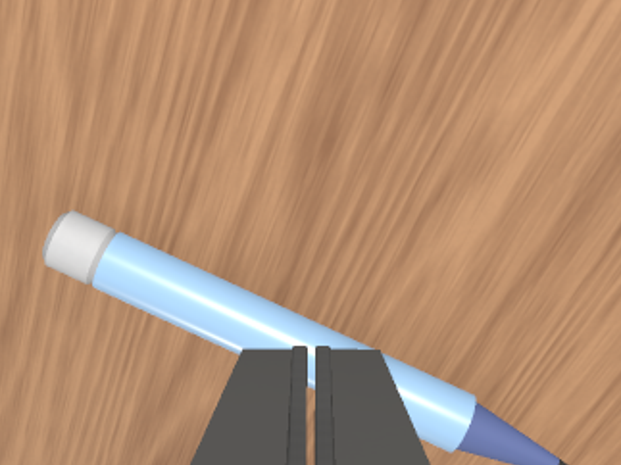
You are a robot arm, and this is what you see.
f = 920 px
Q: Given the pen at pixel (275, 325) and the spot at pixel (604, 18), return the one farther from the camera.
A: When the pen at pixel (275, 325) and the spot at pixel (604, 18) are compared by camera distance, the farther is the pen at pixel (275, 325).
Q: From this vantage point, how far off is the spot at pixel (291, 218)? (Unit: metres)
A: The distance between the lens and the spot at pixel (291, 218) is 0.128 metres.
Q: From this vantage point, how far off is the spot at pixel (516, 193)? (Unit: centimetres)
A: From the viewpoint of this photo, the spot at pixel (516, 193) is 11.6 centimetres away.
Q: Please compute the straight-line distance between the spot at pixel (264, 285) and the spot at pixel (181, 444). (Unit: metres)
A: The distance of the spot at pixel (264, 285) from the spot at pixel (181, 444) is about 0.043 metres.
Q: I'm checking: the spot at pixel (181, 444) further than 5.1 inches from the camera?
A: Yes.
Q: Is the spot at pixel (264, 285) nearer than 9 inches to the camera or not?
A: Yes.
